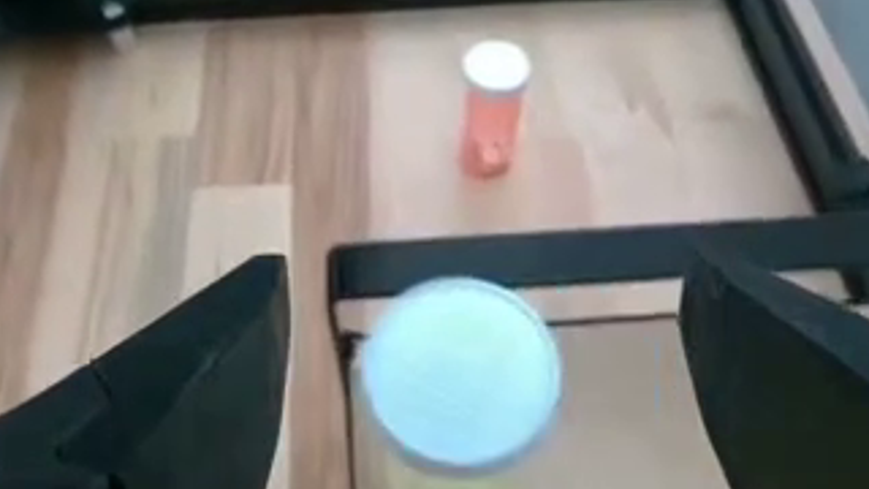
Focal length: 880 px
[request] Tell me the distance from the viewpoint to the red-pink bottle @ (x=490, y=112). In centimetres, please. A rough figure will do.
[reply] 36 centimeters
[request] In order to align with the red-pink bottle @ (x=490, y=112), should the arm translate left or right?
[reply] right
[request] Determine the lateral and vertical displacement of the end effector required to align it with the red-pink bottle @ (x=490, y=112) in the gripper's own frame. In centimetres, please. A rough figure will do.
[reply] right by 2 centimeters, down by 6 centimeters
